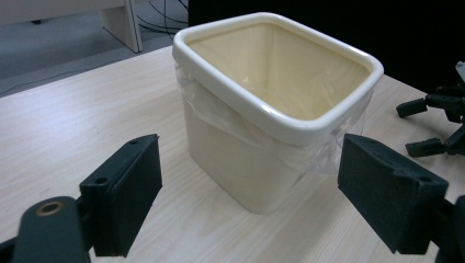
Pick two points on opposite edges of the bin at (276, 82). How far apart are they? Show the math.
Actual size: about 21.2 cm
Opposite edges: (221, 186), (294, 20)
Size in pixels = sqrt((294 - 221)^2 + (186 - 20)^2) = 181 px
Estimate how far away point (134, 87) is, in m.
0.403
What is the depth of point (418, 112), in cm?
40.1
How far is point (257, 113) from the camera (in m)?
0.165
